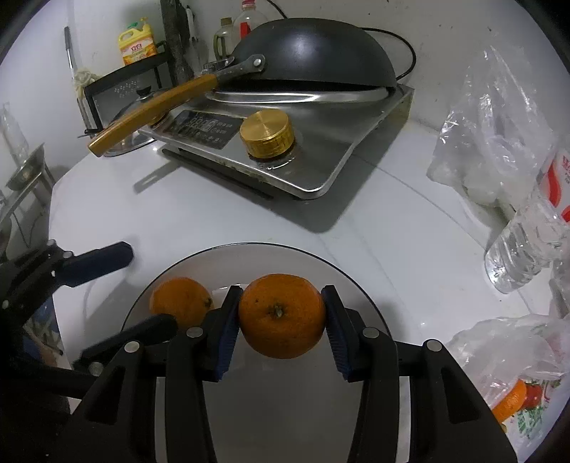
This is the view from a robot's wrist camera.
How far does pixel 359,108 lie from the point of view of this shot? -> 200 millimeters
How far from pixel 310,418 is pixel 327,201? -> 194 millimeters
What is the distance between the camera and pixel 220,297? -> 147 millimeters
